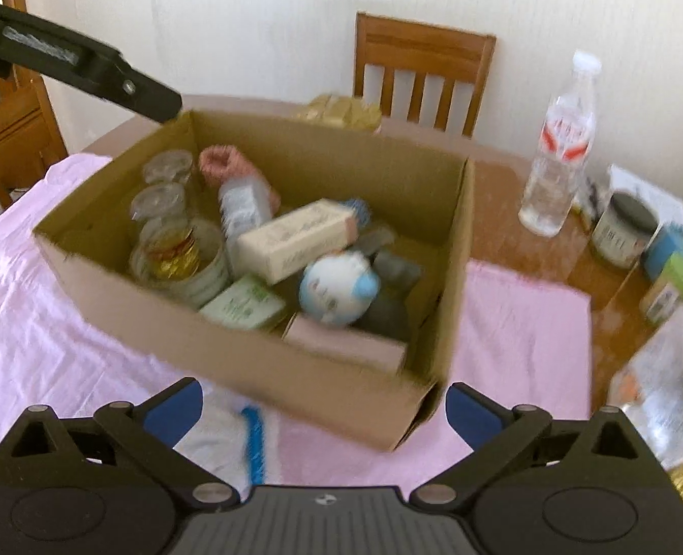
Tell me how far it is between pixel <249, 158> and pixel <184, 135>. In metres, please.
~0.075m

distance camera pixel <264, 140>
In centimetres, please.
Around 34.5cm.

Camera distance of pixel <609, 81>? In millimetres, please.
Around 765mm.

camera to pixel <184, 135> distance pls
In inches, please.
Close to 13.8in.

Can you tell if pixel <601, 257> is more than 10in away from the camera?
Yes

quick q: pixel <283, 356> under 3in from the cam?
No

